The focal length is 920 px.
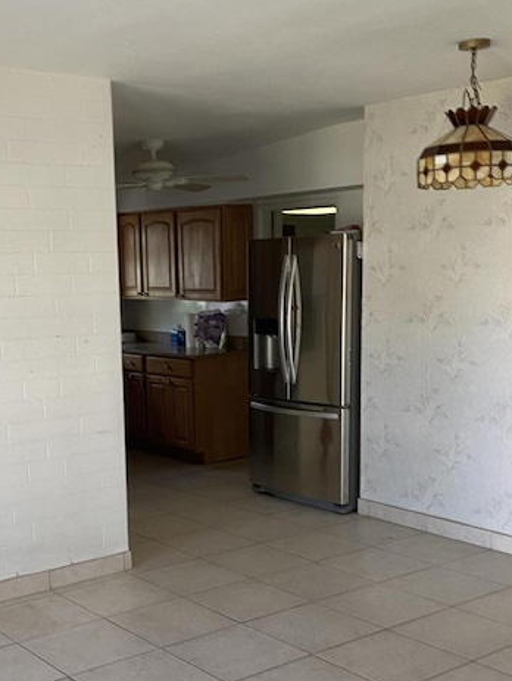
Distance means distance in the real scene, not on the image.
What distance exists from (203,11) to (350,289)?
2.50 metres

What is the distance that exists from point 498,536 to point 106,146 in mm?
2833

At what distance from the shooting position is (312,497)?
19.1 ft

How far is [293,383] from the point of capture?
19.1 ft

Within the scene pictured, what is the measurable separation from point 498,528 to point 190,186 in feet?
11.4

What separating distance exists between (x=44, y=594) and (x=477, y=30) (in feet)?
9.98

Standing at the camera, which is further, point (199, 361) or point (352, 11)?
point (199, 361)

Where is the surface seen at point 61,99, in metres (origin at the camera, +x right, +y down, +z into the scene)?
(-0.89, -1.09, 4.25)

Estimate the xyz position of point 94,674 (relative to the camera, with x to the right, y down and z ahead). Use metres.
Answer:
(-0.60, 1.25, 3.30)

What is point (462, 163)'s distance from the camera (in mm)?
4100

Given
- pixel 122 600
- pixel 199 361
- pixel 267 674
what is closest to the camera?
pixel 267 674

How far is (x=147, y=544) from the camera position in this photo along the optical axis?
504 centimetres

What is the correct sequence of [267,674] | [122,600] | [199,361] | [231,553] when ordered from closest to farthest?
[267,674]
[122,600]
[231,553]
[199,361]

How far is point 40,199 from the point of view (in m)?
4.20

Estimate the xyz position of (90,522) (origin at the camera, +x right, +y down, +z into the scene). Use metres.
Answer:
(-0.82, 0.90, 4.43)

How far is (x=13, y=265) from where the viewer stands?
4116mm

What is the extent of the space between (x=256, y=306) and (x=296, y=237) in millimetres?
596

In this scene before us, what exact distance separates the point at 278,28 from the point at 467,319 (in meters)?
2.07

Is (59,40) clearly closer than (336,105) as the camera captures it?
Yes

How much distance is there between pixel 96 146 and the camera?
14.4 feet

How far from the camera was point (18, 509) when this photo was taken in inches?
164

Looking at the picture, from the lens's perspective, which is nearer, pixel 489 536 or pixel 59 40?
pixel 59 40

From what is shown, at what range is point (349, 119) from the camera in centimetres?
587
